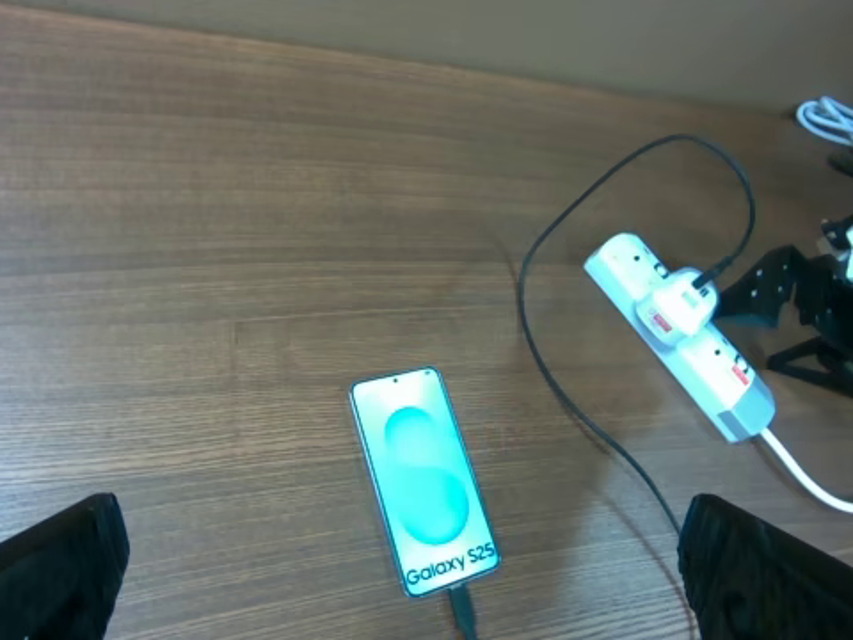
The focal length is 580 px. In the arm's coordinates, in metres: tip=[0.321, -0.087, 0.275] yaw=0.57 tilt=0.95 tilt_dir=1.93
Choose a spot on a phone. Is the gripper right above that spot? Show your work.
Phone: pixel (446, 552)
Going straight down, the gripper lands at: (264, 584)
Offset right in the picture: about 0.115 m
Offset up in the picture: about 0.022 m
Picture right, in the arm's axes = (cos(yaw), sin(yaw)) = (cos(0.57), sin(0.57)) = (0.842, 0.540)
Picture up, in the arm's axes = (-sin(yaw), cos(yaw)) = (-0.540, 0.842)
Move = offset right * picture right + offset up * picture up = 0.115 * (0.842, 0.540) + 0.022 * (-0.540, 0.842) = (0.085, 0.081) m
Goal = tip + move = (0.321, -0.087) + (0.085, 0.081) = (0.406, -0.006) m
Distance to move = sqrt(0.085^2 + 0.081^2) = 0.117 m
Lined up (within 0.02 m)? 0.117 >= 0.02, so no
